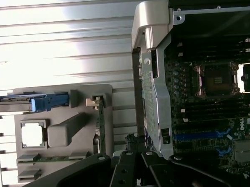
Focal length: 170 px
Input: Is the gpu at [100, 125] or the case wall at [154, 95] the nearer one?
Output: The case wall
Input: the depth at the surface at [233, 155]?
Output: 35.7 centimetres
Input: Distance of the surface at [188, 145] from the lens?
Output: 35.7 centimetres
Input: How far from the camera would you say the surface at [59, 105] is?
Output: 29.6 centimetres
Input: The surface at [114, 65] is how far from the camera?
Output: 37.1 centimetres
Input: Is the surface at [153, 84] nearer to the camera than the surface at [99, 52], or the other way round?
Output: The surface at [153, 84]
